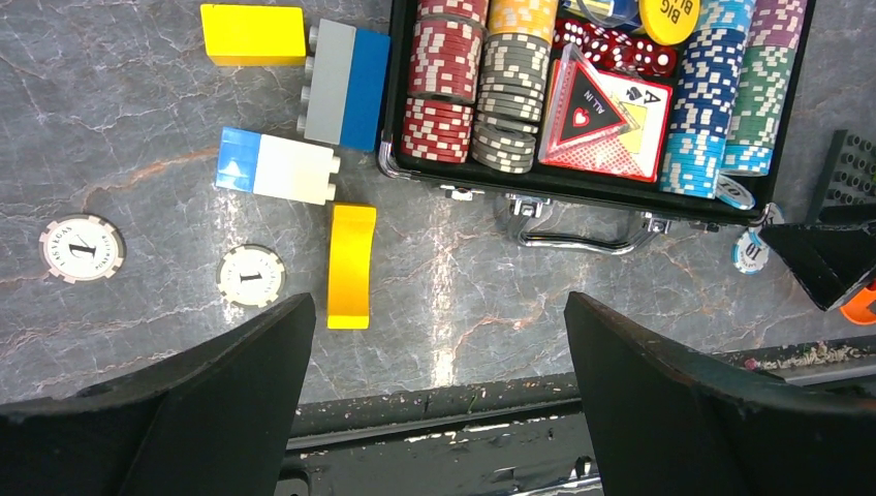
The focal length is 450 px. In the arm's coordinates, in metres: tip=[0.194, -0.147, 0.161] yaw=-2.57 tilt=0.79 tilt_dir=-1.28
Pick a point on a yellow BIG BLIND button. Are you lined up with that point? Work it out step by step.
Yellow BIG BLIND button: pixel (667, 31)
Going straight down, the gripper lands at: (377, 249)
Error right in the picture ≈ 0.184 m
Error up in the picture ≈ 0.141 m
Picture right, in the arm's axes = (cos(yaw), sin(yaw)) = (cos(-2.57), sin(-2.57)) = (-0.841, -0.541)
Picture up, in the arm's axes = (-sin(yaw), cos(yaw)) = (0.541, -0.841)
Move = error right * picture right + error up * picture up = 0.184 * (-0.841, -0.541) + 0.141 * (0.541, -0.841) = (-0.078, -0.218) m
Goal = tip + move = (0.194, -0.147) + (-0.078, -0.218) = (0.116, -0.365) m
Distance to move = sqrt((-0.078)^2 + (-0.218)^2) = 0.232 m
Lined up (within 0.02 m)? 0.232 >= 0.02, so no
